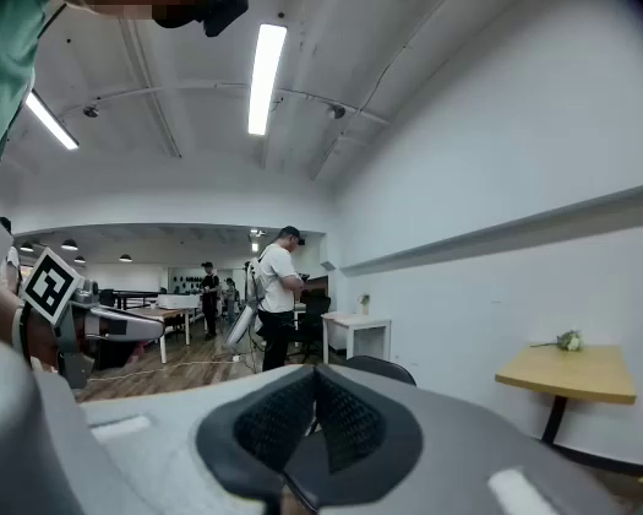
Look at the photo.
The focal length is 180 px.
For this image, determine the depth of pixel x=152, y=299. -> About 2.81 m
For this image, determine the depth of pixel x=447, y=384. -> About 1.25 m
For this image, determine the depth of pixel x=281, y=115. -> About 2.13 m
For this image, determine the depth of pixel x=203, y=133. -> About 2.38 m
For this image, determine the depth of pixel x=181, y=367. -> About 2.01 m
